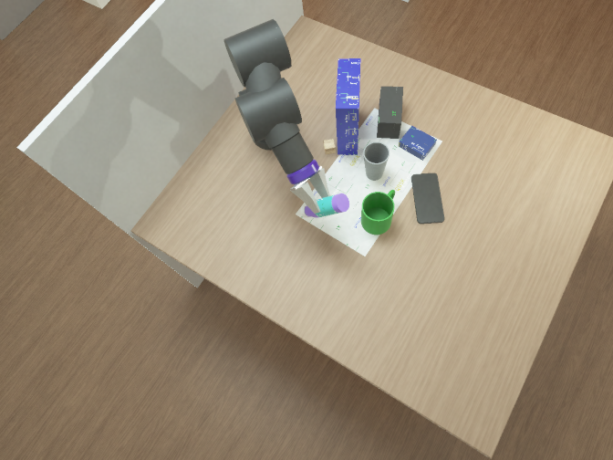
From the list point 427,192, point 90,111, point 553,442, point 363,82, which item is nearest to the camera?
point 90,111

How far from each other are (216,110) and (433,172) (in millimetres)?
678

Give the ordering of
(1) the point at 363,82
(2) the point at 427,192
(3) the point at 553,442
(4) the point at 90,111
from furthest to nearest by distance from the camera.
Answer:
(3) the point at 553,442, (1) the point at 363,82, (2) the point at 427,192, (4) the point at 90,111

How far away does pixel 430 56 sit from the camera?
2.177m

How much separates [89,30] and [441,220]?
7.587 ft

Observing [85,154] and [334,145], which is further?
[334,145]

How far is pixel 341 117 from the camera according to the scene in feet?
3.687

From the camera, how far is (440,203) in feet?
3.929

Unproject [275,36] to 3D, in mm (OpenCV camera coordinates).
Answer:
(-63, -399, 901)

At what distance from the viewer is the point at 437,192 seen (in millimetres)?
1210

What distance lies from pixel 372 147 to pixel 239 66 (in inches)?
17.42

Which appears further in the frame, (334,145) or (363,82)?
(363,82)

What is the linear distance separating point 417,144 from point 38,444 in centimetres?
174.8

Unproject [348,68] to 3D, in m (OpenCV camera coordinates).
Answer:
(0.110, -0.417, 1.134)

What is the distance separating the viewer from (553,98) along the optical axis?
6.631 feet

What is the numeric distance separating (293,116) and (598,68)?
73.77 inches

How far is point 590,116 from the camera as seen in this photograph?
1968mm

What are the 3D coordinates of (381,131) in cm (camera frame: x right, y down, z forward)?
(21.9, -28.5, 127.2)

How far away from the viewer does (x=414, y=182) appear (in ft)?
4.030

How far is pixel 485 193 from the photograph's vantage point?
3.955 ft

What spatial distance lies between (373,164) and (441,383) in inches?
22.27

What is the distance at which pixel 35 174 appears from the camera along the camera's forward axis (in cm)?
212.7
